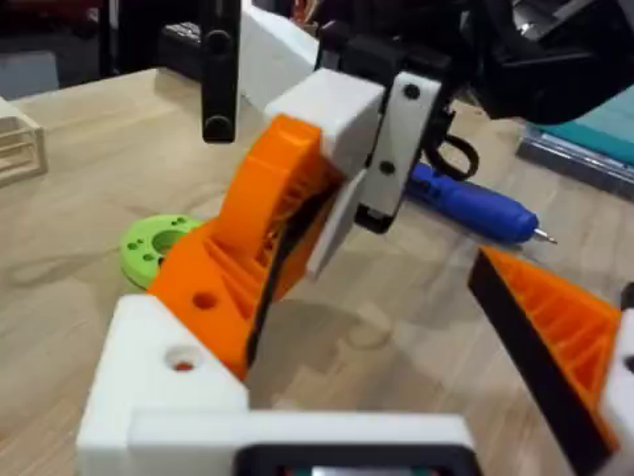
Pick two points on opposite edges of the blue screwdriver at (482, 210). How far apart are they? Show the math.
Physical size ≈ 4.7 cm
Edge pixels: (473, 230), (491, 191)
Size in the image = √((491 − 473)² + (230 − 191)²) = 43 px
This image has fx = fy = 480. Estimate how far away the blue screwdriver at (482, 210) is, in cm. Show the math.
Distance = focal length × physical size ÷ size in the image = 480 × 4.7 ÷ 43 = 52.5 cm
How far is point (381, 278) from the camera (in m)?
0.45
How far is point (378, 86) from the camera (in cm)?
20.7
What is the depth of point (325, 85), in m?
0.20
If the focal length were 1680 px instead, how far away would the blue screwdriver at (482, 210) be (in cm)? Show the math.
Distance = focal length × physical size ÷ size in the image = 1680 × 4.7 ÷ 43 = 183.6 cm
